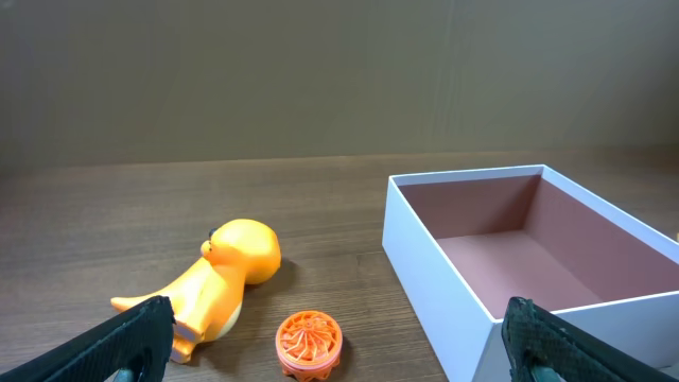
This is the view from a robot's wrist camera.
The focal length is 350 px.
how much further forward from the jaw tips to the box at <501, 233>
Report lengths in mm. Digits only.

293

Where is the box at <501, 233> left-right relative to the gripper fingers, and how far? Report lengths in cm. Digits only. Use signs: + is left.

-20.1

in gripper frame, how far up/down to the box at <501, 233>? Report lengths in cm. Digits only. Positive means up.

-16.4

